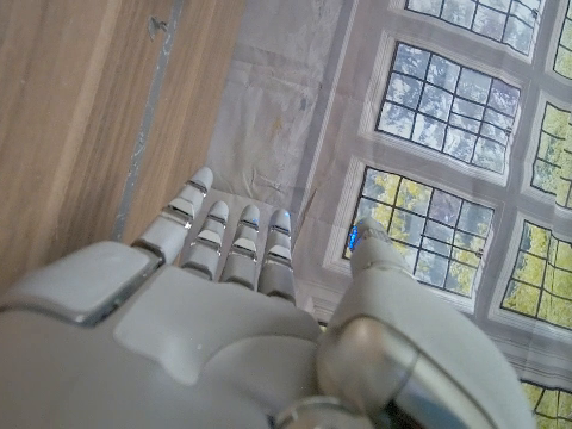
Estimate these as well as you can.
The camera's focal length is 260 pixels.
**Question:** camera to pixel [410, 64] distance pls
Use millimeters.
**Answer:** 548 mm.

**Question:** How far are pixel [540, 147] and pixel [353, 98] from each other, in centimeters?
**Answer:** 39.7 cm.

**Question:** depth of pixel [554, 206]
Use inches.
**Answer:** 25.1 in.

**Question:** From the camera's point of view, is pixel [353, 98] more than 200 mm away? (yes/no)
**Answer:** Yes.

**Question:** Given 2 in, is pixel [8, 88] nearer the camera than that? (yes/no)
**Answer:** No.

